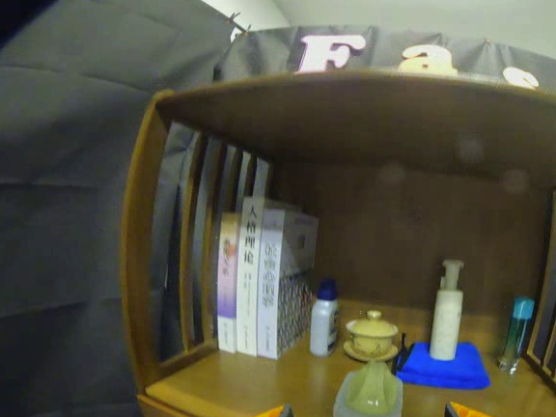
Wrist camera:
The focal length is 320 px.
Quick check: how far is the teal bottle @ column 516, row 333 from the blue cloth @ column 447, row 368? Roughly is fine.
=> Just about 0.14 metres.
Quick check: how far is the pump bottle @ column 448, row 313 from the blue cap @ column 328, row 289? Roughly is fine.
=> Just about 0.19 metres.
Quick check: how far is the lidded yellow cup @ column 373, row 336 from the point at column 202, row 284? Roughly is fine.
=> Just about 0.26 metres.
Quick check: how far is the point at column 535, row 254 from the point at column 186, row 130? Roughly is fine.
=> Just about 1.12 metres.
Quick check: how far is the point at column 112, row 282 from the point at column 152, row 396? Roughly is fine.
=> Just about 0.64 metres.
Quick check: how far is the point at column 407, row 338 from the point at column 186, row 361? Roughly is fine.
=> Just about 0.39 metres.
